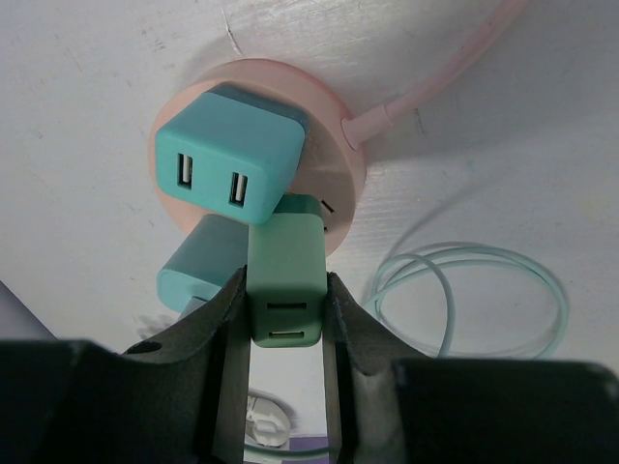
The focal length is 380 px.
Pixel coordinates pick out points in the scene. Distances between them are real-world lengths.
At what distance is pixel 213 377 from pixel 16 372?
48 mm

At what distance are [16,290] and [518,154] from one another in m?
0.405

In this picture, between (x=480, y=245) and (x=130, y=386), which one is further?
(x=480, y=245)

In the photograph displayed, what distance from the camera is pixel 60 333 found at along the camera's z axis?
14.51 inches

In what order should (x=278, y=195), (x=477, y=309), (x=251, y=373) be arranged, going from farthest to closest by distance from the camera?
(x=251, y=373) > (x=477, y=309) > (x=278, y=195)

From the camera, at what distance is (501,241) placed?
0.191m

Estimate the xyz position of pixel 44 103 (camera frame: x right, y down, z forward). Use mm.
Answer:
(-147, -73, 208)

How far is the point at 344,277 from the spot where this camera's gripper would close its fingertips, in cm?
8.8

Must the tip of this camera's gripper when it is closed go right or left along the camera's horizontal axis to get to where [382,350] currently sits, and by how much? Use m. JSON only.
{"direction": "right", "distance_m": 0.021}

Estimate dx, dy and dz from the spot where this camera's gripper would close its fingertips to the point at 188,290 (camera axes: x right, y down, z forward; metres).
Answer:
(-0.046, 0.006, 0.013)

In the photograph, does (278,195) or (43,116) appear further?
(43,116)

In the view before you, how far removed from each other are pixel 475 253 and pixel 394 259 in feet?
0.139

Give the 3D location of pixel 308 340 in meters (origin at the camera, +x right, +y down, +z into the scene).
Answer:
(0.000, 0.038, 0.134)

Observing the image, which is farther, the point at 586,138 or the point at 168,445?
the point at 586,138

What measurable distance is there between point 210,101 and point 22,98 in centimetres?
15.1

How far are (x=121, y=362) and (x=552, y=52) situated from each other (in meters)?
0.168

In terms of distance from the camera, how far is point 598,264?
0.185 m

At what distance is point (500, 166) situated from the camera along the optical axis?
0.168 m

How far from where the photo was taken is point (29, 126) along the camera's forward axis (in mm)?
220

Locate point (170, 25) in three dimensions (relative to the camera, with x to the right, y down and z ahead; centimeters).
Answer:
(-6.1, -9.2, 16.6)

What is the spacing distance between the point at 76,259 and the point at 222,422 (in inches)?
10.14

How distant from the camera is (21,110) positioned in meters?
0.214

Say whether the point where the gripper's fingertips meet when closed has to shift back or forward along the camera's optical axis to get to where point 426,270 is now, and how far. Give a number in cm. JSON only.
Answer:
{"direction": "forward", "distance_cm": 6.3}

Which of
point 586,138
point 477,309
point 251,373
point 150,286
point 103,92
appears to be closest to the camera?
point 586,138

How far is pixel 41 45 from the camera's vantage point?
0.612 feet

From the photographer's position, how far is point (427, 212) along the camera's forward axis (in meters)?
0.191

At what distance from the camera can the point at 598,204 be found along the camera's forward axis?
0.168 meters
